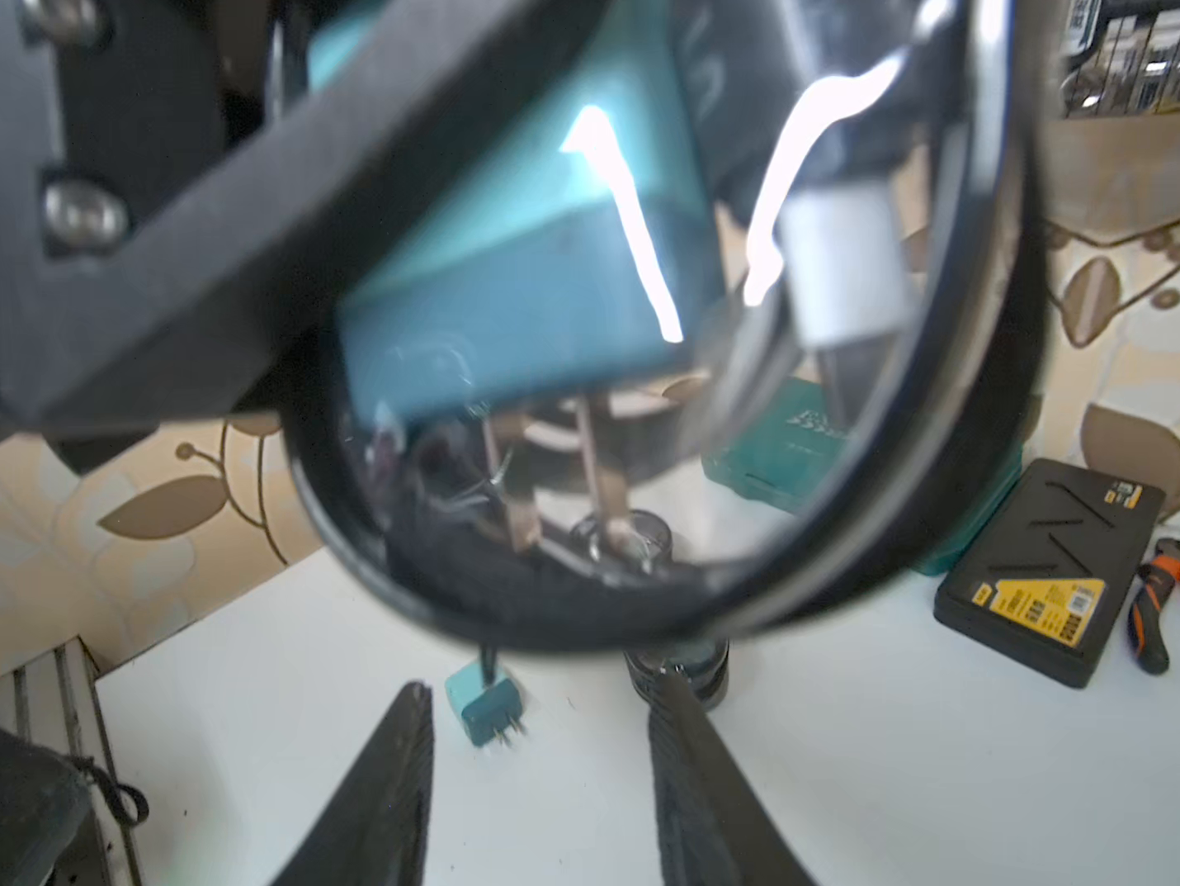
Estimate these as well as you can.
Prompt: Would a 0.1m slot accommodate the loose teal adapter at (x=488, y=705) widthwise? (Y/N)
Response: Y

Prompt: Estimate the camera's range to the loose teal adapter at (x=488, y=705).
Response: roughly 0.392m

